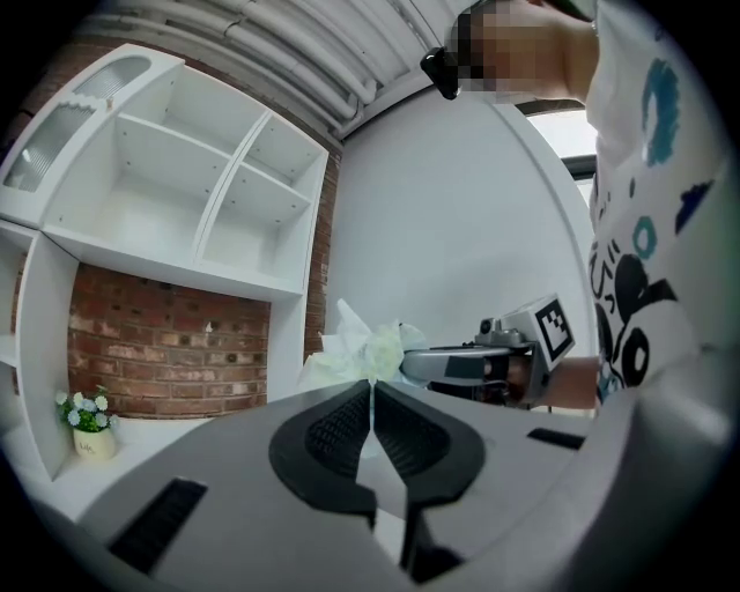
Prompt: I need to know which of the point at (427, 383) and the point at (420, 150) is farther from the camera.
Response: point at (420, 150)

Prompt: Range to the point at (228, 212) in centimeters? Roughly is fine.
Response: 52

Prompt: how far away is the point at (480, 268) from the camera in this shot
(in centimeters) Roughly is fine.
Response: 51

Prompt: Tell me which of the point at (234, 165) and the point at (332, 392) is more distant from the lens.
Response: point at (234, 165)

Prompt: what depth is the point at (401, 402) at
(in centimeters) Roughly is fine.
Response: 8

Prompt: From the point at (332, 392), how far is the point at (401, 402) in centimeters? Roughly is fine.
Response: 4

